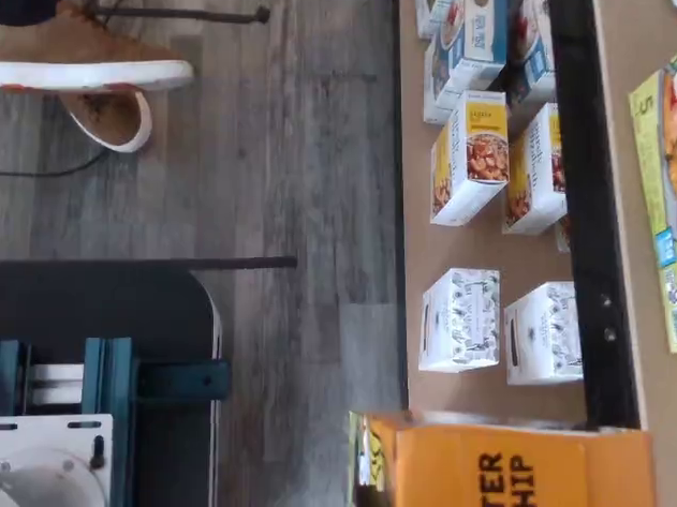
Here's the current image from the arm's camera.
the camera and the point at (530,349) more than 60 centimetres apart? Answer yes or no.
yes
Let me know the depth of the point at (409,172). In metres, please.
Looks like 1.071 metres.
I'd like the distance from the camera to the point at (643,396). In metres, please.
Depth: 0.343 metres.
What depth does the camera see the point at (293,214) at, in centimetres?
It's about 110.9 centimetres away.
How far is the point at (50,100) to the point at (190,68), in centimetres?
Around 31.6 centimetres, point to point.
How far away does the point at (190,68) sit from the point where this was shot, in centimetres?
Maybe 97.4 centimetres.
